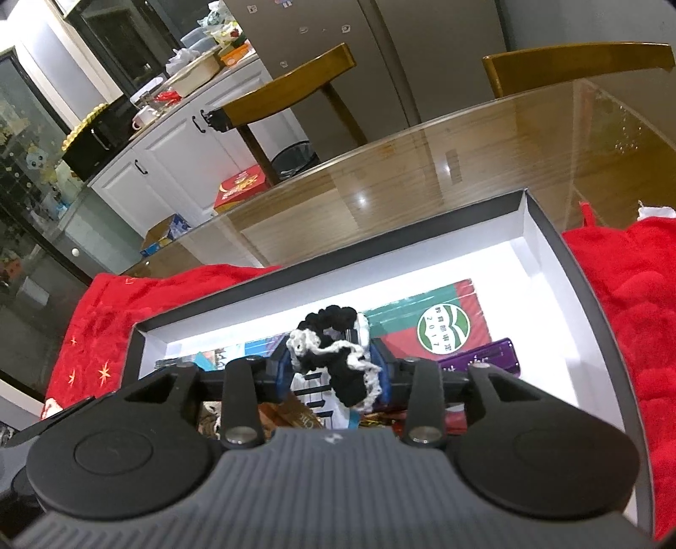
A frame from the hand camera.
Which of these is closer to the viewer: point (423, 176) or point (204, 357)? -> Point (204, 357)
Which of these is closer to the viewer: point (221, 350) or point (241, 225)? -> Point (221, 350)
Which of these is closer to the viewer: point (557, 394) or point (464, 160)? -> Point (557, 394)
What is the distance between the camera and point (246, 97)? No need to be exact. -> 785 mm
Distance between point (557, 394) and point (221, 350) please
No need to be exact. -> 226 mm
